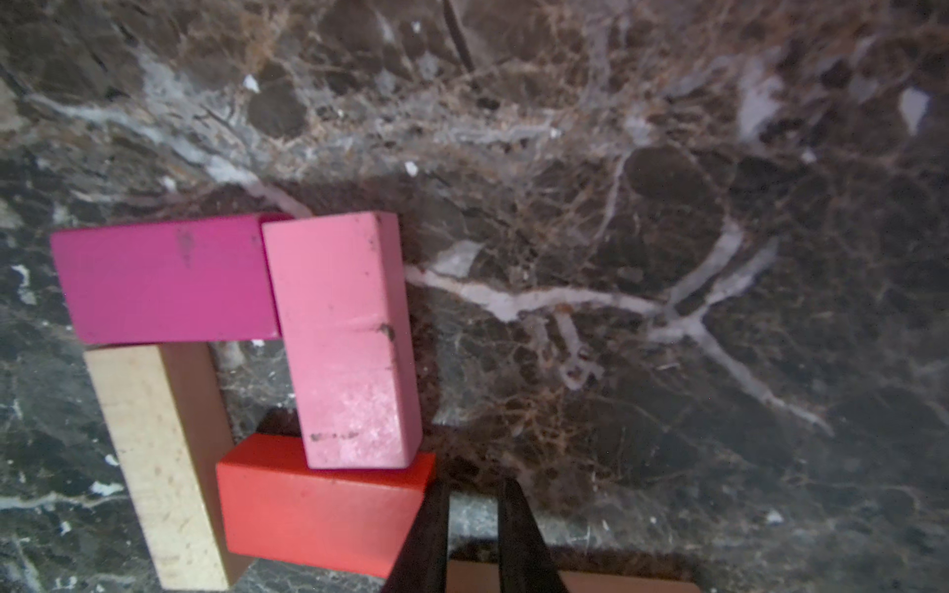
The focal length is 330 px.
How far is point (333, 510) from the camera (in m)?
0.09
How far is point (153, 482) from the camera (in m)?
0.10
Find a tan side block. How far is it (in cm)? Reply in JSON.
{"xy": [156, 384], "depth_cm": 9.1}
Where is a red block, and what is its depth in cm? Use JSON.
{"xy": [334, 520], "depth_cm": 9.1}
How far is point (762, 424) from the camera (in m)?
0.09
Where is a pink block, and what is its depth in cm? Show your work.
Pixel: (334, 258)
Endpoints: (329, 216), (359, 468)
Apparent size = √((359 - 329)² + (468 - 216)²) = 254 px
Actual size ≈ 6.0 cm
Depth = focal length × actual size / apparent size = 330 × 6.0 / 254 = 7.8 cm
